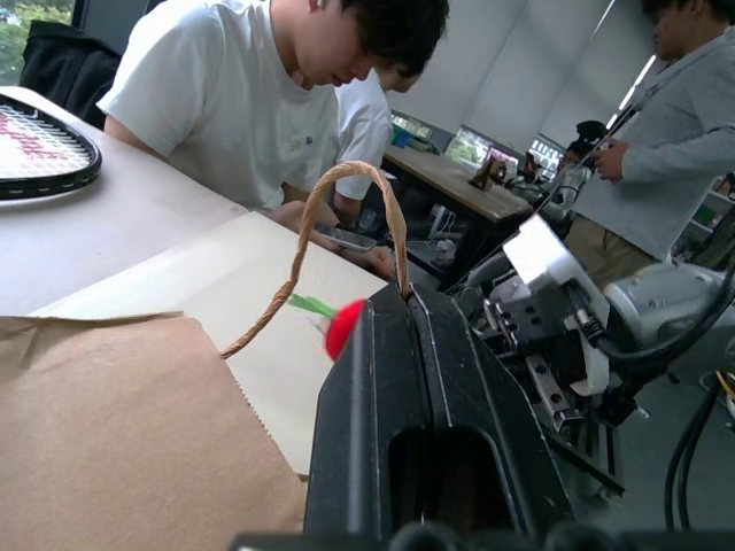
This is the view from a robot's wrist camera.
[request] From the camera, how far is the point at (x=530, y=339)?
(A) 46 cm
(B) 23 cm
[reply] (B) 23 cm
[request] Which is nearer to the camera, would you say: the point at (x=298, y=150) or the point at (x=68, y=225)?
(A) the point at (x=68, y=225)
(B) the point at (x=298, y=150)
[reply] (A) the point at (x=68, y=225)
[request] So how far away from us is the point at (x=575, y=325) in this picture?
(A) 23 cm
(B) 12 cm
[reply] (A) 23 cm
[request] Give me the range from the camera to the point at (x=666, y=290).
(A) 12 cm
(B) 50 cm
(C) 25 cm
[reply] (C) 25 cm
